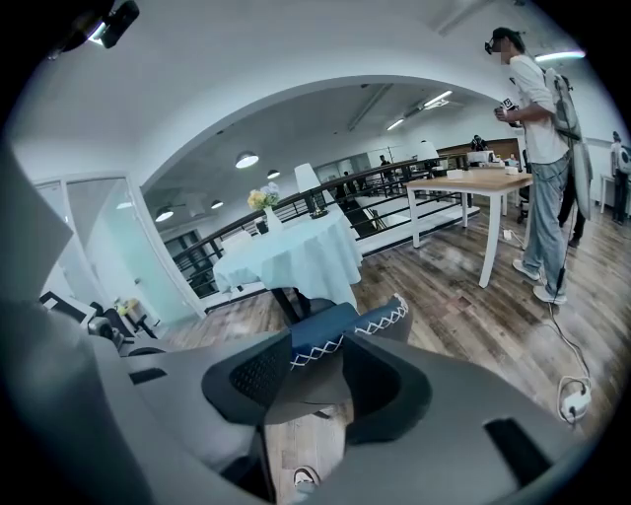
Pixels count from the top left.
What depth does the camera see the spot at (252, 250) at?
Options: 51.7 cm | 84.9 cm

84.9 cm

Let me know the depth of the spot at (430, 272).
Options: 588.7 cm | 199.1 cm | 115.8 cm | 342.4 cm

115.8 cm

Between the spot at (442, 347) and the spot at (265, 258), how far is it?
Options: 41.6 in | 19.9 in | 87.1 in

41.6 in

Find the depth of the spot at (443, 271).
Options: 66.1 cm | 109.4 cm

109.4 cm

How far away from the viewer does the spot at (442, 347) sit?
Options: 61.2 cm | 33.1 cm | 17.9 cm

61.2 cm

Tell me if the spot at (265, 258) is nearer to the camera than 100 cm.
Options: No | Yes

Yes

